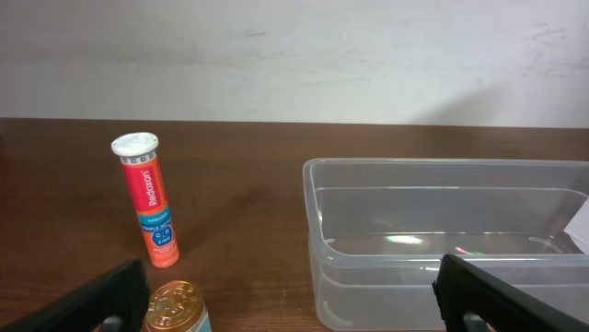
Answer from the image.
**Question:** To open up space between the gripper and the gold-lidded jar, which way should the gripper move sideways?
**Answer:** right

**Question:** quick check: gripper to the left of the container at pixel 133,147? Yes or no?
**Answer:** no

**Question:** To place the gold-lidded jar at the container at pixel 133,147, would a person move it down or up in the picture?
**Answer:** up

